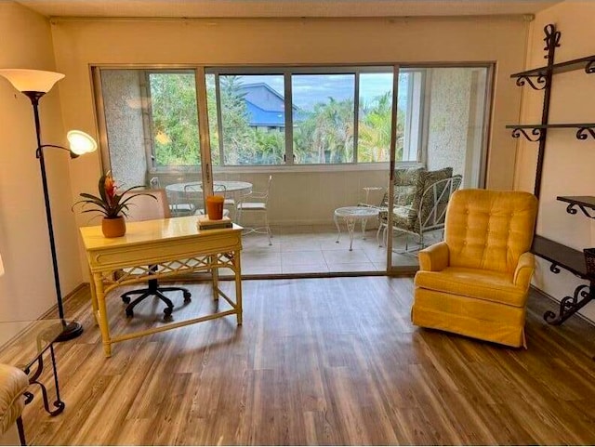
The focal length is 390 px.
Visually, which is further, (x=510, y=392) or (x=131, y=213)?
(x=131, y=213)

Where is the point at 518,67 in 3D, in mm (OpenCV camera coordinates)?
(2063, -1459, 3662)

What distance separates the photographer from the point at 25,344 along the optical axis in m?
1.83

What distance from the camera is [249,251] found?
196 inches

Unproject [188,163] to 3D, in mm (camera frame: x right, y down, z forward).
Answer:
(-1063, -588, 3816)

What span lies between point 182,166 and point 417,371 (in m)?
2.75

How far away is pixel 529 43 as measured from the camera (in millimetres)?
3592

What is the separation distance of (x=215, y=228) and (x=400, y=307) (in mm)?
1687

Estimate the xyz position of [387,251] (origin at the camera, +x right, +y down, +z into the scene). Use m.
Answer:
(0.94, 0.29, 4.11)

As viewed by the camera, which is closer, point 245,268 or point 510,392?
point 510,392

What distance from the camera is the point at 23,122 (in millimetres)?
2979

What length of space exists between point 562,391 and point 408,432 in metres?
0.99

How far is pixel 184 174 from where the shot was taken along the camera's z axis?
3.85m

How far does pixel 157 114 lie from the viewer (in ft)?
12.2

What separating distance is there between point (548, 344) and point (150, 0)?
3.84 metres

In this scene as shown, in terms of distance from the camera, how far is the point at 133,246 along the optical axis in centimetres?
251

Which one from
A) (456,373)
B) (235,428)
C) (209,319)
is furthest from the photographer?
(209,319)

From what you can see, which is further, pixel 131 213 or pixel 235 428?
pixel 131 213

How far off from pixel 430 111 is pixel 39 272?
381 cm

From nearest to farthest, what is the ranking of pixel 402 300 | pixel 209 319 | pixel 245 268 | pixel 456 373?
pixel 456 373, pixel 209 319, pixel 402 300, pixel 245 268

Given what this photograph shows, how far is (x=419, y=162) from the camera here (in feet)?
13.4

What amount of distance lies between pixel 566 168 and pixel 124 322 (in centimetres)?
375

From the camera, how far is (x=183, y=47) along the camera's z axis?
3.50m
